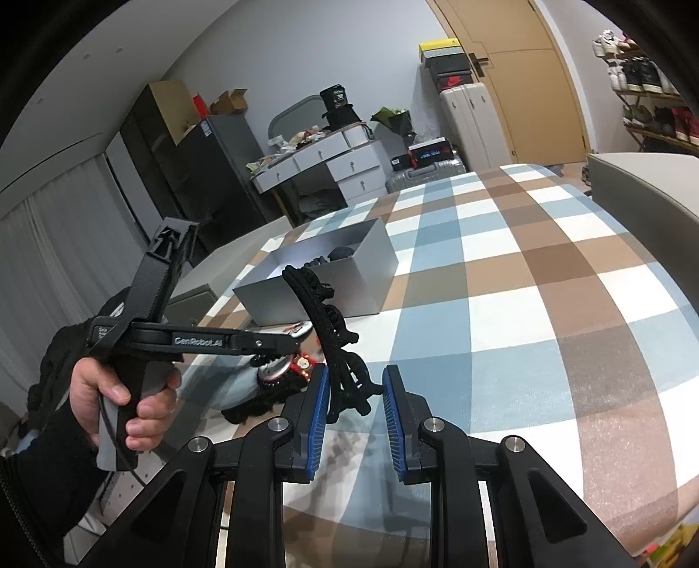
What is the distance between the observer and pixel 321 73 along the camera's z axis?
5.093 feet

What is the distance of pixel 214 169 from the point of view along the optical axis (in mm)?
1777

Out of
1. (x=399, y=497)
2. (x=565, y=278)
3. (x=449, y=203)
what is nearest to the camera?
(x=399, y=497)

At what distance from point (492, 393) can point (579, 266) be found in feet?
0.509

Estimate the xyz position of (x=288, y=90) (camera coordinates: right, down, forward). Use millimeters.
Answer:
(-571, -1776, 1684)

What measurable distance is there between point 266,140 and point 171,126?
0.993 m

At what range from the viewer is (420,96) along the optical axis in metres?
1.551

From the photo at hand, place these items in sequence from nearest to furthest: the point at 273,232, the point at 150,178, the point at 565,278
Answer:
the point at 565,278, the point at 273,232, the point at 150,178

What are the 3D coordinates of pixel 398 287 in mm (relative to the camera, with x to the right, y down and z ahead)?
(43, -16, 282)

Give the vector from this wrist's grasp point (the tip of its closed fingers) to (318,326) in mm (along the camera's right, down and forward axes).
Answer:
(-20, -25, 1)

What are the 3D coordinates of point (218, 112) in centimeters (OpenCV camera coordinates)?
(-125.0, -171.7, 173.7)

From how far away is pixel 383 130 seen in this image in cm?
173.6

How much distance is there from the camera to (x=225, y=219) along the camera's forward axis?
2.091 m

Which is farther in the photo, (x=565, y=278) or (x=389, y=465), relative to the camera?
(x=565, y=278)

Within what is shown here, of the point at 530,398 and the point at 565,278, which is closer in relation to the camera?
the point at 530,398

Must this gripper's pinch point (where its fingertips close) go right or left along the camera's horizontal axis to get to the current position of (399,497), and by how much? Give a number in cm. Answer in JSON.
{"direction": "right", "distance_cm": 2.2}

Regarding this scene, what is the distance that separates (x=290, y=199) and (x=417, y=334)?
229.1cm

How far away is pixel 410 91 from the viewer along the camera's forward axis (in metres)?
1.543

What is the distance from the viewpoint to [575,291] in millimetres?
166

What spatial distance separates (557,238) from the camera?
0.743 feet

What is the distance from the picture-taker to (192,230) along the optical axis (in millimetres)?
178

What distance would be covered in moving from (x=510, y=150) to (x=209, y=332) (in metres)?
2.312

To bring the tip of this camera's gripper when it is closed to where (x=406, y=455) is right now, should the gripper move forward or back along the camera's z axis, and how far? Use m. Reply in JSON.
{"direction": "back", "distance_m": 0.061}

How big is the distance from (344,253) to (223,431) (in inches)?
8.94

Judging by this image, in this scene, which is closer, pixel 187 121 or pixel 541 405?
pixel 541 405

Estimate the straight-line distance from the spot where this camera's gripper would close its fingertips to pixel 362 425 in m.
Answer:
0.058

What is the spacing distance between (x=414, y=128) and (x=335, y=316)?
84.09 inches
